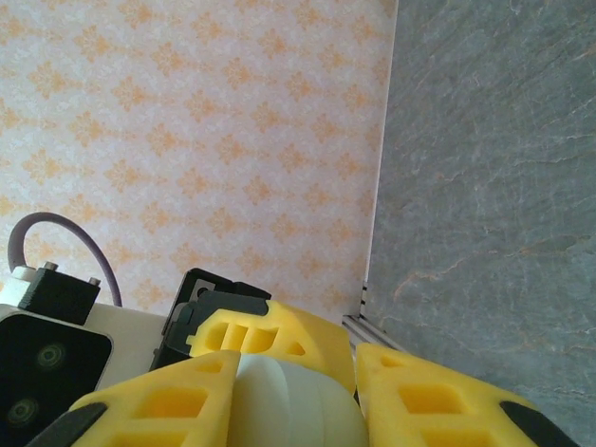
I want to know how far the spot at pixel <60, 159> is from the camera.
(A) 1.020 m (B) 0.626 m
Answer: (B) 0.626 m
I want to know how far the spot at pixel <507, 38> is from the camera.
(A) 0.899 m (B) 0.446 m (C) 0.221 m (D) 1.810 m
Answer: (B) 0.446 m
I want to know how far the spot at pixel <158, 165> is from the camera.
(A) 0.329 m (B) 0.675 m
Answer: (B) 0.675 m
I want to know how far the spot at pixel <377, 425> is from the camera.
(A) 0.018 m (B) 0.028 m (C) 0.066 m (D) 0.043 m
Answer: (C) 0.066 m
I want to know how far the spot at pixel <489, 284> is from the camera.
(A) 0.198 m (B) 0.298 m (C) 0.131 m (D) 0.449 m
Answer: (D) 0.449 m
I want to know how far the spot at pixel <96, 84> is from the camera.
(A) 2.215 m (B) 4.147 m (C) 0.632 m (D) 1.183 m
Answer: (C) 0.632 m
